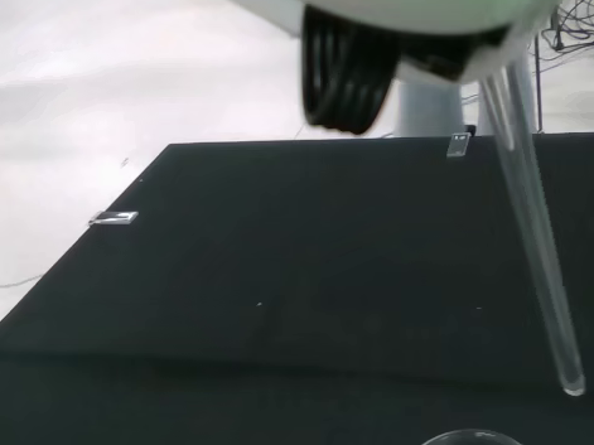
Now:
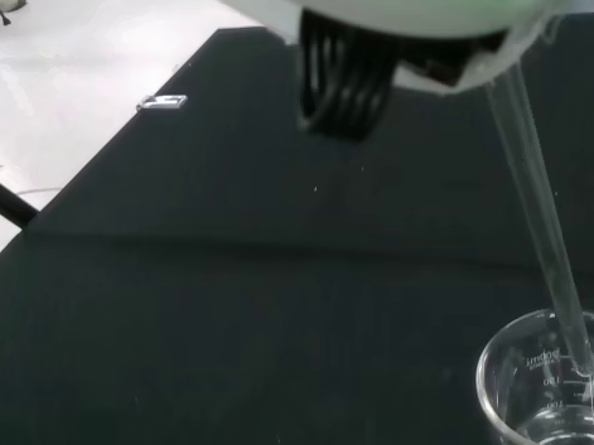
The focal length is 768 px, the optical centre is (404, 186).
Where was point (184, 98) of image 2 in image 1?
[135, 214]
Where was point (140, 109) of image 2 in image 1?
[92, 224]
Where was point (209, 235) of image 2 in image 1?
[156, 351]
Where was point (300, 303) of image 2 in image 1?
[240, 418]
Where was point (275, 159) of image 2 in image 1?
[220, 275]
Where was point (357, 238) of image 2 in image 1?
[295, 353]
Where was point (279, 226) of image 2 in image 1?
[222, 341]
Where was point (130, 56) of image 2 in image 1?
[79, 149]
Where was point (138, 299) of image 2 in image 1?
[85, 416]
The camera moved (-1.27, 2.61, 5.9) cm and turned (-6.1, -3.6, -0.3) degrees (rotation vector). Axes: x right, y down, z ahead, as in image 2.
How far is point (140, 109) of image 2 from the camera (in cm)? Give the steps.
Match in image 1: (92, 224)
Lens distortion: small
Corrected for the turn = (92, 224) rotated by (6.1, 3.6, 0.3) degrees = (147, 141)
Parallax in y = 141 − 109 = 32 px
Pixels from centre = 141 − 186 = -45 px
Depth = (focal length × move down − pixels from centre × move ahead) / parallax = (768 × 2.61 − (-45) × 5.9) / 32 = (2004.48 − (-265.5)) / 32 = 2269.98 / 32 = 70.9 cm
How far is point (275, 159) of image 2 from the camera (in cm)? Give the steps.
Match in image 1: (220, 275)
Lens distortion: small
Corrected for the turn = (220, 275) rotated by (6.1, 3.6, 0.3) degrees = (271, 191)
Parallax in y = 191 − 159 = 32 px
Pixels from centre = 191 − 186 = 5 px
Depth = (focal length × move down − pixels from centre × move ahead) / parallax = (768 × 2.61 − 5 × 5.9) / 32 = (2004.48 − 29.5) / 32 = 1974.98 / 32 = 61.7 cm
